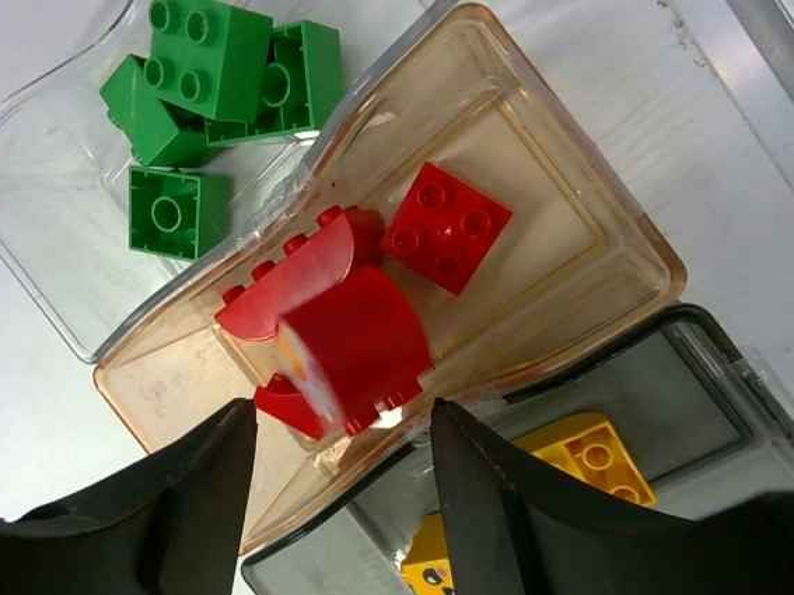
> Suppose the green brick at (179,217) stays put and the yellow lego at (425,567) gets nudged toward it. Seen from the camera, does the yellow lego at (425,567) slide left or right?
left
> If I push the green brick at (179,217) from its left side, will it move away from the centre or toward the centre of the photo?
toward the centre
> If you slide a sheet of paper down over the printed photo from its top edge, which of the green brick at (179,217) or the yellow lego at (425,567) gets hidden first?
the green brick
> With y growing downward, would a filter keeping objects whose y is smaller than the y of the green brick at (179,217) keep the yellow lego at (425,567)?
no
